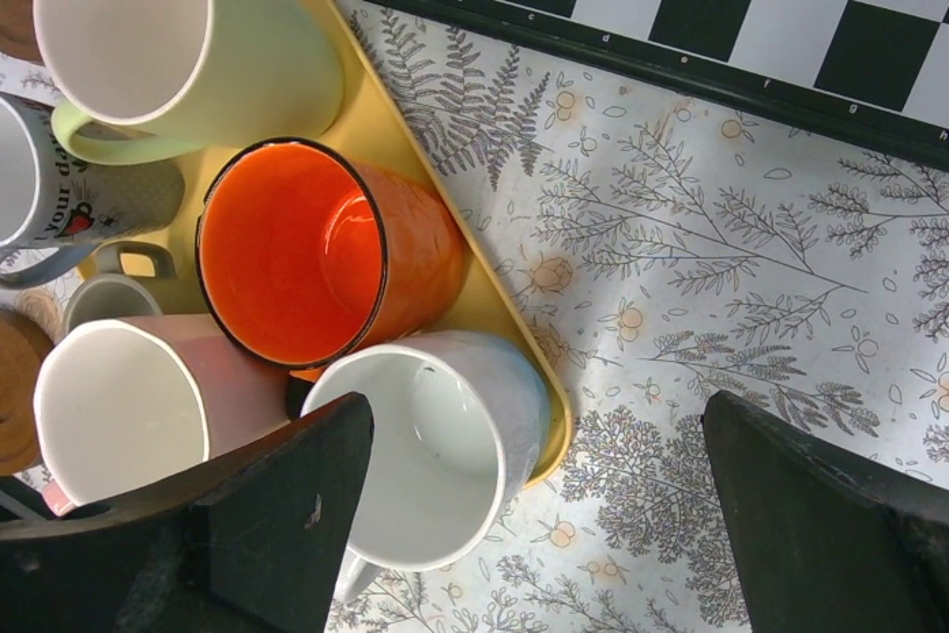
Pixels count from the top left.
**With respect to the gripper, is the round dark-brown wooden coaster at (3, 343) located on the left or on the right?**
left

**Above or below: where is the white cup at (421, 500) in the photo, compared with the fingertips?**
below

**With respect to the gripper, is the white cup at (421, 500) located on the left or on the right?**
left

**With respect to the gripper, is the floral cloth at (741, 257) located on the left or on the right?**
right

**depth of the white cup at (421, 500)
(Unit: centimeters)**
26.1 cm

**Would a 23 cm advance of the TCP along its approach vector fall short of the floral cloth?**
no

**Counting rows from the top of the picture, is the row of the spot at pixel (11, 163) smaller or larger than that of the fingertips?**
smaller

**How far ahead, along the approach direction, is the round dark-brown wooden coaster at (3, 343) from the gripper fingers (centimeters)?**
15.0 cm

